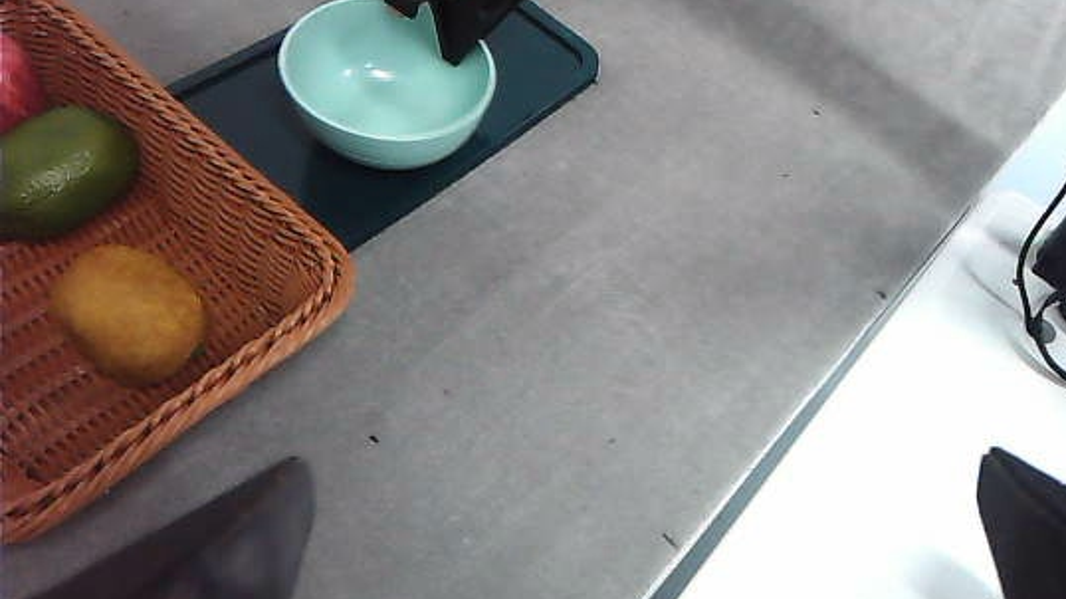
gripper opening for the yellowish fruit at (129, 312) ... 69 mm.
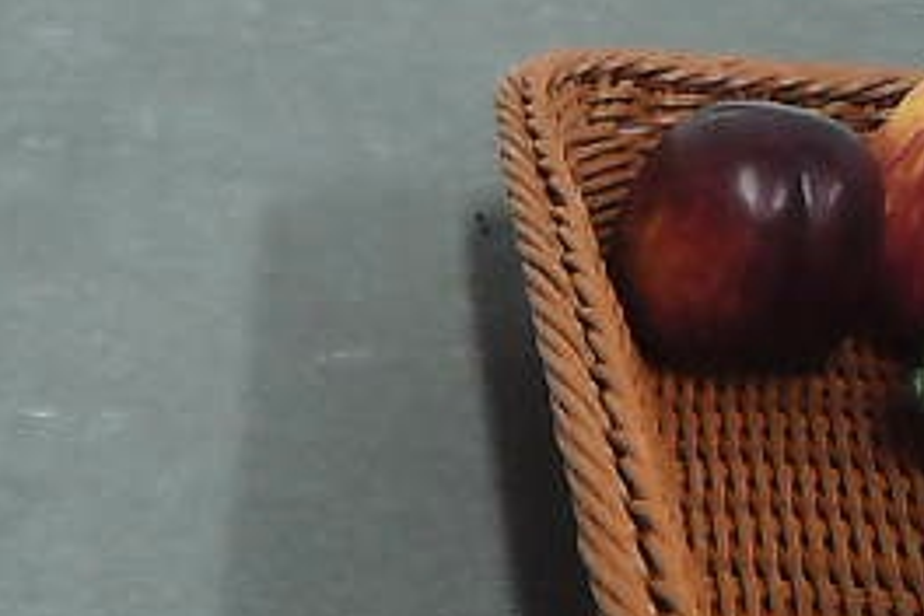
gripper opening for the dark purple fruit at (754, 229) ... 62 mm.
